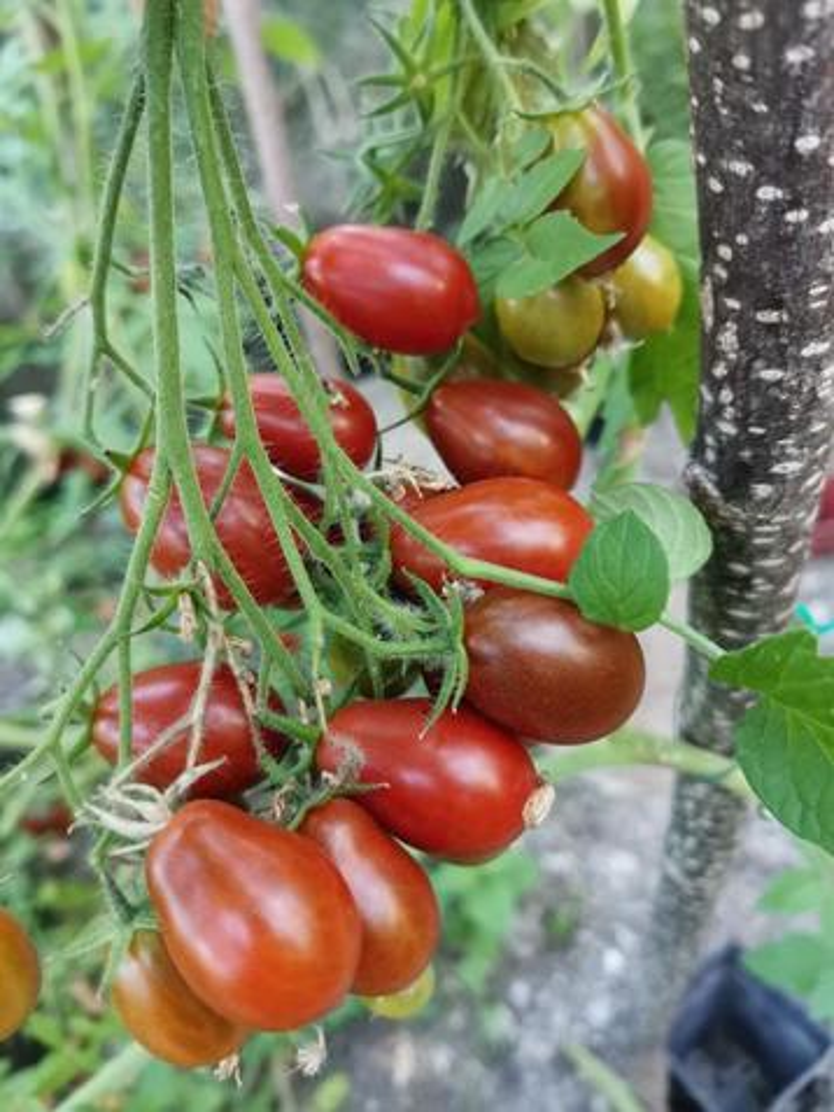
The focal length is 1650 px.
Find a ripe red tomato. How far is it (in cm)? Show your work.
Location: (434, 775)
Opposite edges: (329, 726), (525, 819)
Apparent size = sqrt((525 - 329)^2 + (819 - 726)^2) = 217 px
True size: about 5.2 cm
Depth = focal length * true size / apparent size = 1650 * 5.2 / 217 = 39.5 cm
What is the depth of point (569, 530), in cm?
40.5
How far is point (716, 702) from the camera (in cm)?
55.8
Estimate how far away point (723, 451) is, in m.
0.462
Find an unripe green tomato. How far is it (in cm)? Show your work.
Location: (555, 322)
Opposite edges: (504, 334), (604, 313)
Apparent size = sqrt((604 - 504)^2 + (334 - 313)^2) = 102 px
True size: about 2.9 cm
Depth = focal length * true size / apparent size = 1650 * 2.9 / 102 = 46.9 cm
